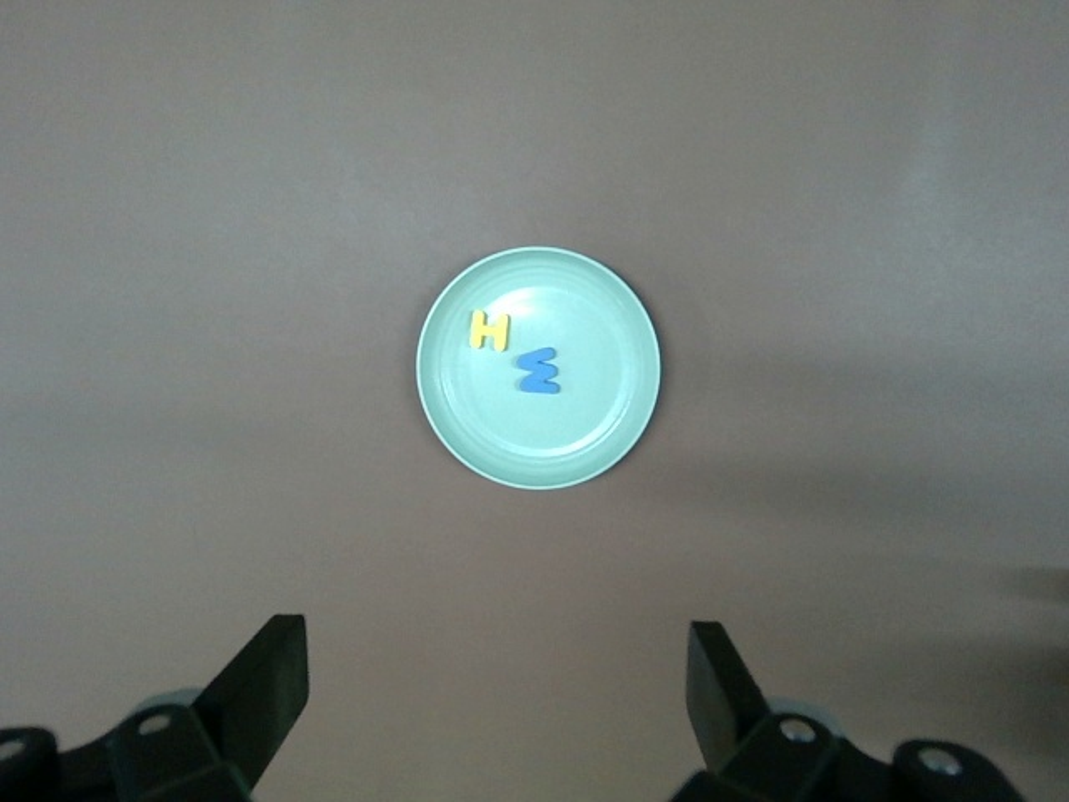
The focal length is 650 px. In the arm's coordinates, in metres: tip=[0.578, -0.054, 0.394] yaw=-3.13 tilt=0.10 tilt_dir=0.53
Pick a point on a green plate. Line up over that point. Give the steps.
Green plate: at (585, 435)
Going straight down, the gripper lands at: (568, 417)
Gap right in the image: about 0.014 m
Gap up in the image: about -0.016 m
Image right, in the arm's axes = (cos(yaw), sin(yaw)) = (cos(-3.13), sin(-3.13)) = (-1.000, -0.012)
Image up, in the arm's axes = (-sin(yaw), cos(yaw)) = (0.012, -1.000)
Move = gap right * image right + gap up * image up = 0.014 * (-1.000, -0.012) + (-0.016) * (0.012, -1.000) = (-0.014, 0.016) m
Goal = tip + move = (0.578, -0.054) + (-0.014, 0.016) = (0.564, -0.038) m
Distance to move = sqrt((-0.014)^2 + 0.016^2) = 0.021 m
Lined up before moving (within 0.02 m)? 0.021 >= 0.02, so no
